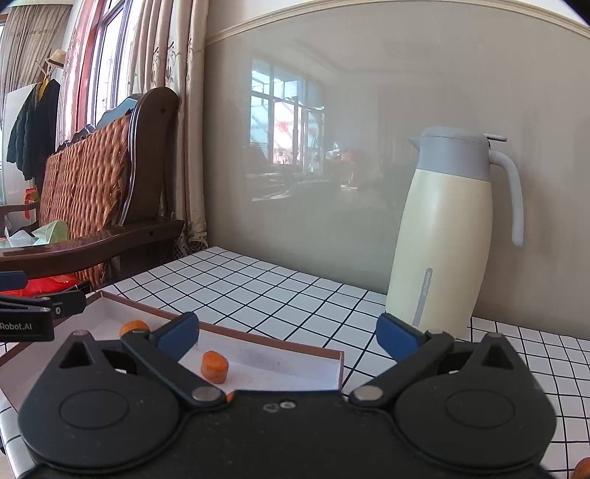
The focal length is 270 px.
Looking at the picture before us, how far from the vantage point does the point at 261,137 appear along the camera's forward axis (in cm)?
54.7

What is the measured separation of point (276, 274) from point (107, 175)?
50.4 centimetres

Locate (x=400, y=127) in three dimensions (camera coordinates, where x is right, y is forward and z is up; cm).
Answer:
(18.2, 39.5, 20.3)

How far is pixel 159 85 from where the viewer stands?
0.58 meters

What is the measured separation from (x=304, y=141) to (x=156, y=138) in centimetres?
35.5

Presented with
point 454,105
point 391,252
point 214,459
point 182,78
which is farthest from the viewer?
point 182,78

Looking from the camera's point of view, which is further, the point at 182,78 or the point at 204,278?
the point at 182,78

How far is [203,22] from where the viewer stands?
0.50m

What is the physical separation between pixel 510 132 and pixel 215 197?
2.125 feet

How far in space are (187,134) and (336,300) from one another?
0.51 metres

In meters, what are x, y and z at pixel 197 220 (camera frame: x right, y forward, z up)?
(-0.232, 0.664, 0.078)

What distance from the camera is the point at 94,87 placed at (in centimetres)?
131.1

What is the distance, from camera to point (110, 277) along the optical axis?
563 millimetres

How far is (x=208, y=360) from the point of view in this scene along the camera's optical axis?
252 millimetres

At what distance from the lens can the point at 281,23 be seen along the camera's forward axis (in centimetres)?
44.2

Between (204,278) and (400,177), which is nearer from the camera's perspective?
(400,177)

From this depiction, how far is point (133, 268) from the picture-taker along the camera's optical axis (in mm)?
557

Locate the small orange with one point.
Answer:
(134,326)
